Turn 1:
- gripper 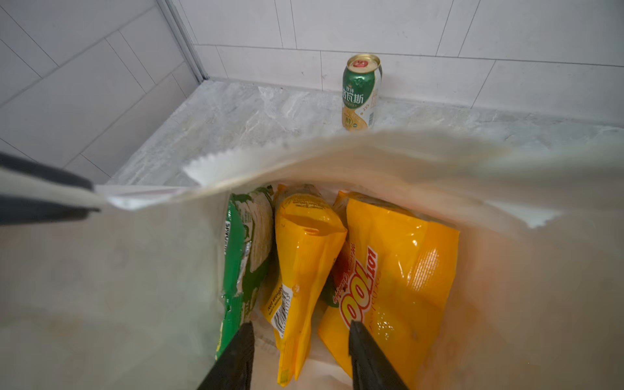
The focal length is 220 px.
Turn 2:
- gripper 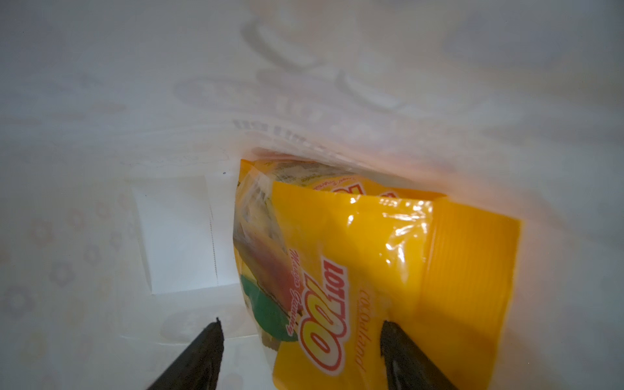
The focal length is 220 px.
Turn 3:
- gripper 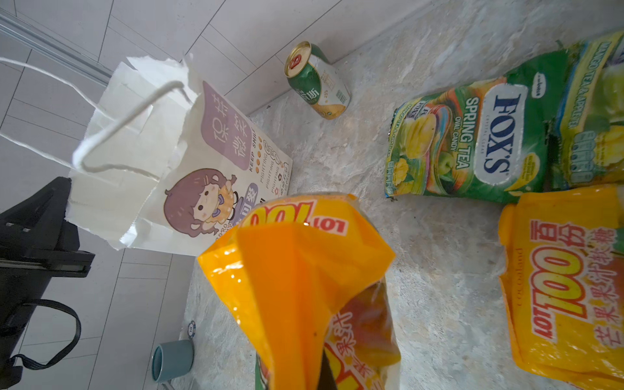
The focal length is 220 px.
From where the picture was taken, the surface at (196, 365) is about 54cm away.
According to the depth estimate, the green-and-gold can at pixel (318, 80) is 33cm from the camera.
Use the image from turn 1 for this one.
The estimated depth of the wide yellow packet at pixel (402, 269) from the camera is 13cm.
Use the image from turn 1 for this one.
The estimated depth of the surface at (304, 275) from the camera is 15cm.
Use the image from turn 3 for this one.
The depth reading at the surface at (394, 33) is 37cm.
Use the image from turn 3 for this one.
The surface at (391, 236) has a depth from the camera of 29cm.
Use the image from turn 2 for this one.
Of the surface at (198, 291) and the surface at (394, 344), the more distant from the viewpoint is the surface at (198, 291).
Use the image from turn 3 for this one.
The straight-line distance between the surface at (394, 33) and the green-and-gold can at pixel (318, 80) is 16cm.
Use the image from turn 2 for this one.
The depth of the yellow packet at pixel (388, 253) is 9cm.
